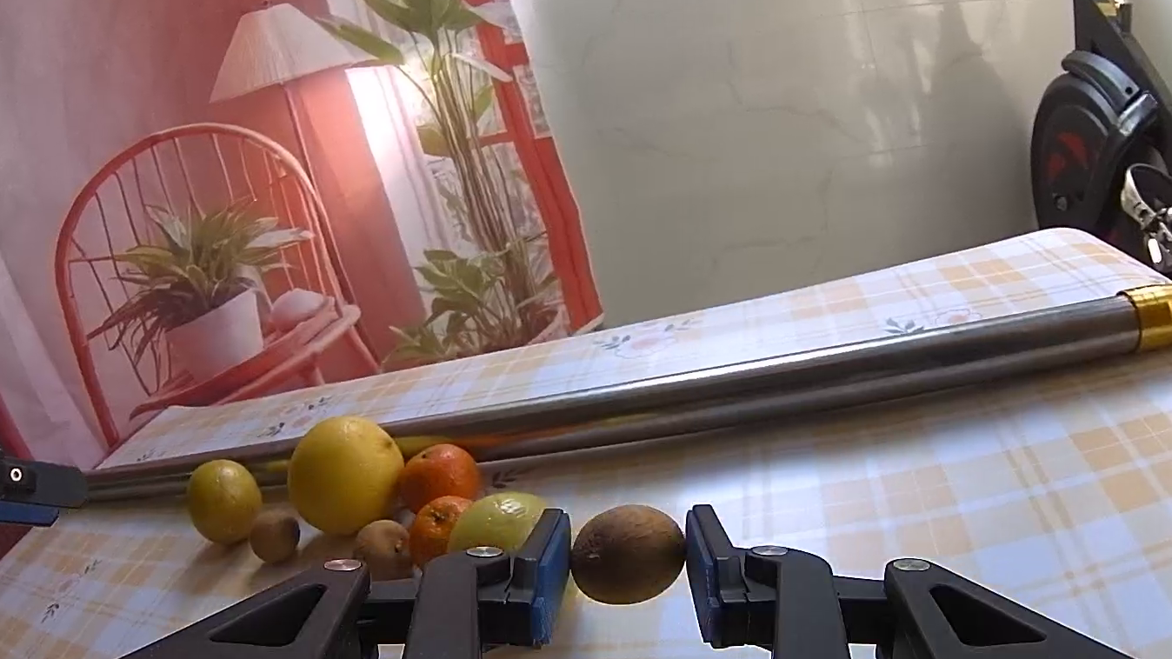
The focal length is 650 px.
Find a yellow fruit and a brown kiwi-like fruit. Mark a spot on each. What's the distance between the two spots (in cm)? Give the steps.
Yellow fruit: at (345, 467), depth ≈ 27.4 cm
Brown kiwi-like fruit: at (625, 553), depth ≈ 12.8 cm
Difference in the image plane ≈ 12.9 cm
Depth difference = 27.4 - 12.8 = 14.6 cm
Total distance = √(difference in the image plane² + depth difference²) = √(12.9² + 14.6²) = 19.5 cm
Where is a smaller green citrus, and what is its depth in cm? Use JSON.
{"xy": [505, 517], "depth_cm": 20.5}
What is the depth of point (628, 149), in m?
1.30
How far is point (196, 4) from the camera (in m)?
0.64
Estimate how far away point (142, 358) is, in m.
0.66
